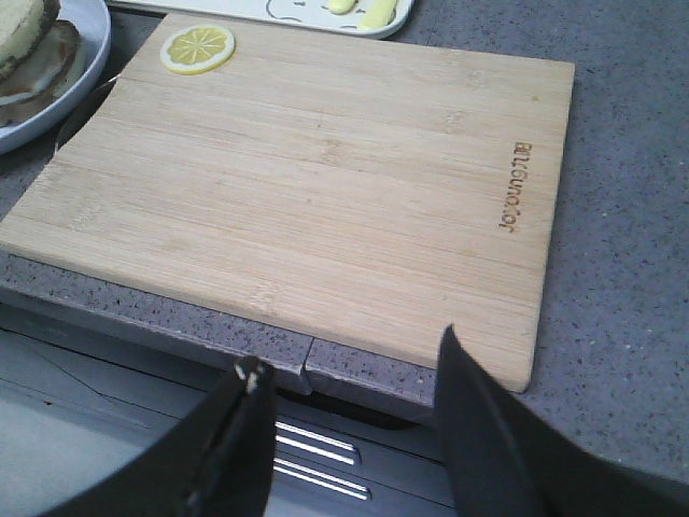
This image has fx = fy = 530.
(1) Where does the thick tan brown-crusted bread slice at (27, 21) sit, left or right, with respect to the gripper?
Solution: left
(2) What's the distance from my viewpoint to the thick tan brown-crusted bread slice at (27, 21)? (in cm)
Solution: 38.3
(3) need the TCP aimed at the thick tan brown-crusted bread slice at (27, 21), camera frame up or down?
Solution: up
